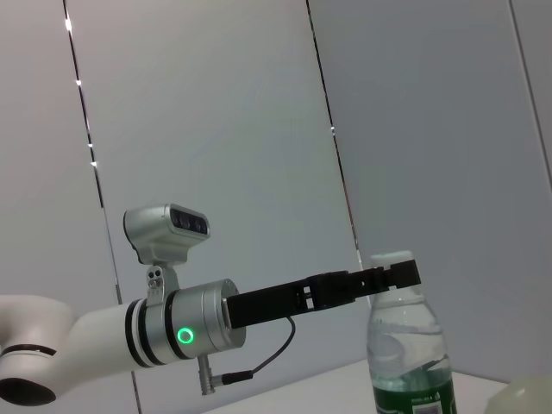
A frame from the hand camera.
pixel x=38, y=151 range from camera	75 centimeters
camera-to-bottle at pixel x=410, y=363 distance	37 centimeters
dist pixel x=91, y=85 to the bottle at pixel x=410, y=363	63 centimeters
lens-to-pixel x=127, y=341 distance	40 centimeters
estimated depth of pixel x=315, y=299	39 centimeters
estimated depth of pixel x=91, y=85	79 centimeters
